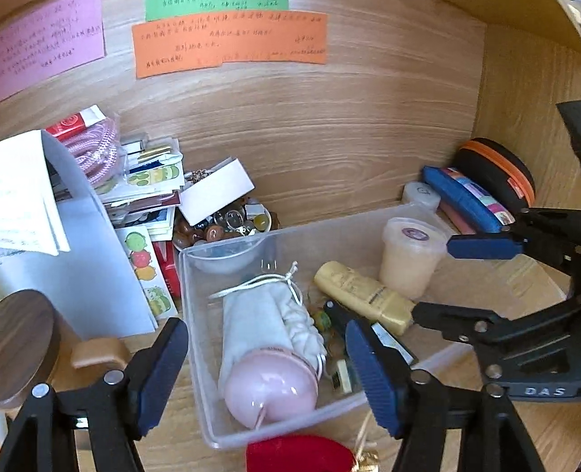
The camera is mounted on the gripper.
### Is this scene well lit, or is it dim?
Well lit, with bright light

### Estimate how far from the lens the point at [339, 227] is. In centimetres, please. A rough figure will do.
26

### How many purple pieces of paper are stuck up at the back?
There is one purple piece of paper.

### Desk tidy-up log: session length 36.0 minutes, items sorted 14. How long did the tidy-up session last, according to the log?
The session lasted 36.0 minutes.

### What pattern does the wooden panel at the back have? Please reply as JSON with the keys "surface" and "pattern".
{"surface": "wooden back panel", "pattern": "wavy wood grain"}

